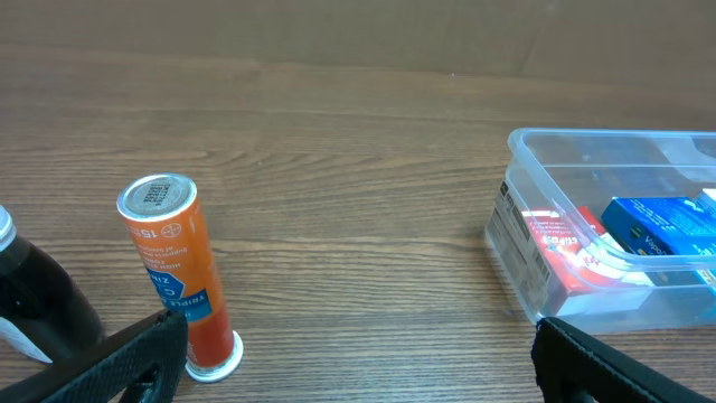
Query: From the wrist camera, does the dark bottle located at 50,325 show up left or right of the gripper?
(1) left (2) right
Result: (1) left
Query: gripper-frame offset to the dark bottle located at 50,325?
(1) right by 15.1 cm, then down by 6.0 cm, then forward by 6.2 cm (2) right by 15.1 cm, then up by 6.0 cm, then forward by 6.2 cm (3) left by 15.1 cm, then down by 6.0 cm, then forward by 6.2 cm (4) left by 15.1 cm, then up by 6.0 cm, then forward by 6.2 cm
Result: (3) left by 15.1 cm, then down by 6.0 cm, then forward by 6.2 cm
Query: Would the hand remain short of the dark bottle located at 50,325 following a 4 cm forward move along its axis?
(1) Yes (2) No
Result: (1) Yes
